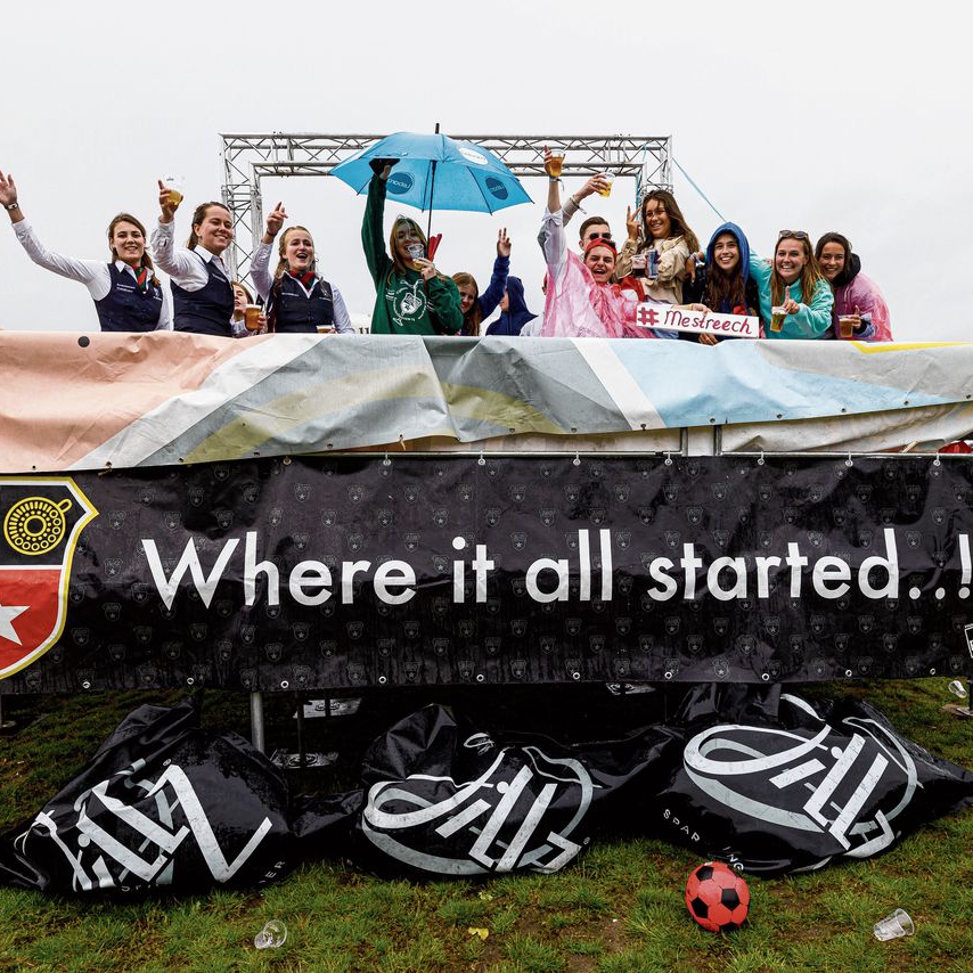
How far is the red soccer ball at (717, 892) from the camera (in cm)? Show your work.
Edges: (717, 861), (717, 932)
Actual span ~ 26.3 cm
Span in the image = 932 - 861 = 71 px
Focal length ~ 720 px
Depth = focal length * actual span / span in the image = 720 * 26.3 / 71 = 266.7 cm
